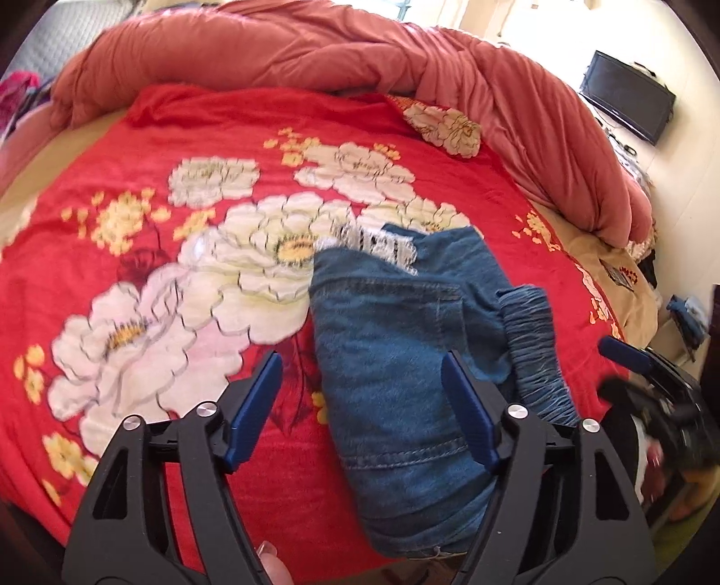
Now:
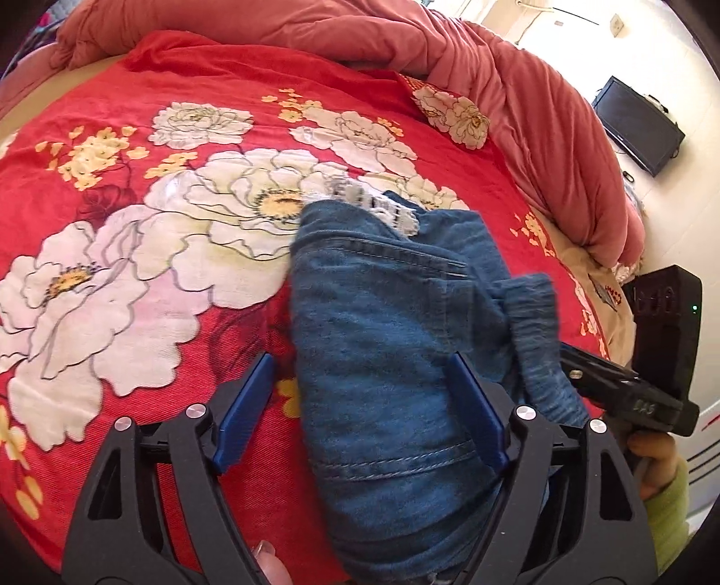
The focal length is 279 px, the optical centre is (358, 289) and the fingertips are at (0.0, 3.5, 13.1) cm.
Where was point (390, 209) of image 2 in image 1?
[389, 244]
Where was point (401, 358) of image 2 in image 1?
[402, 371]
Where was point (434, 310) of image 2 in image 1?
[432, 330]
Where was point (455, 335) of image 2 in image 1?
[453, 348]
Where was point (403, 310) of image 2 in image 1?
[405, 333]
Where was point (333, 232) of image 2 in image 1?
[339, 277]
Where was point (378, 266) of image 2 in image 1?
[379, 301]
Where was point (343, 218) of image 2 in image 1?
[347, 262]
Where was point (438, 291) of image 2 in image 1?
[433, 315]
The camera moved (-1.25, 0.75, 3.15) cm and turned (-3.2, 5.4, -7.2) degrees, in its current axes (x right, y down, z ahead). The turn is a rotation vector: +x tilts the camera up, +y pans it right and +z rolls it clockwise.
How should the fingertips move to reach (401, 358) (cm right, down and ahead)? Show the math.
In image 1: (402, 371)
Lens distortion: small
Without the rotation = (402, 371) rotated by (3.2, -5.4, 7.2) degrees = (366, 357)
Parallax in x = 366 - 401 = -35 px
Pixels from centre = 366 - 358 = 8 px
Depth = (focal length * move right - pixels from centre * move ahead) / parallax = (279 * (-1.25) - 8 * 3.15) / (-35) = (-348.75 - 25.2) / (-35) = -373.95 / (-35) = 10.7 cm
Right of the camera = (x - centre x) * depth / focal length = (401 - 358) * 10.7 / 279 = 1.6 cm
Down from the camera = (y - centre y) * depth / focal length = (358 - 289) * 10.7 / 279 = 2.6 cm
From the fingertips = (right, down, depth) - fingertips = (1.6, 2.6, 10.7) - (0.0, 3.5, 13.1) = (1.6, -0.9, -2.4) cm
Between the fingers? maybe
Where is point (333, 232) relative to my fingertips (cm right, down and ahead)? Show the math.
In image 1: (339, 277)
Lens distortion: small
Without the rotation = (339, 277) rotated by (3.2, -5.4, 7.2) degrees = (315, 257)
Parallax in y = 257 - 232 = 25 px
Pixels from centre = 257 - 289 = -32 px
Depth = (focal length * move down - pixels from centre * move ahead) / parallax = (279 * 0.75 - (-32) * 3.15) / 25 = (209.25 - (-100.8)) / 25 = 310.05 / 25 = 12.4 cm
Right of the camera = (x - centre x) * depth / focal length = (333 - 358) * 12.4 / 279 = -1.1 cm
Down from the camera = (y - centre y) * depth / focal length = (232 - 289) * 12.4 / 279 = -2.5 cm
From the fingertips = (right, down, depth) - fingertips = (-1.1, -2.5, 12.4) - (0.0, 3.5, 13.1) = (-1.1, -6.0, -0.7) cm
Between the fingers? no
